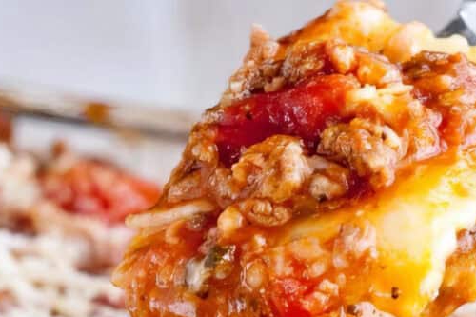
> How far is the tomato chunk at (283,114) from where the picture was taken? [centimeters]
Somewhere near 21.8 cm.
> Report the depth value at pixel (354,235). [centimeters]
The depth is 20.4 cm.
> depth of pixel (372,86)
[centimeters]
22.0 cm, roughly.
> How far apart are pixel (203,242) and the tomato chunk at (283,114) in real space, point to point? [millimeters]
I'd say 21 mm.
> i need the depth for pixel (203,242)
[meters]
Pixel (203,242) sits about 0.214 m away.
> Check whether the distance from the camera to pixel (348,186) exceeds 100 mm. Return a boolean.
true
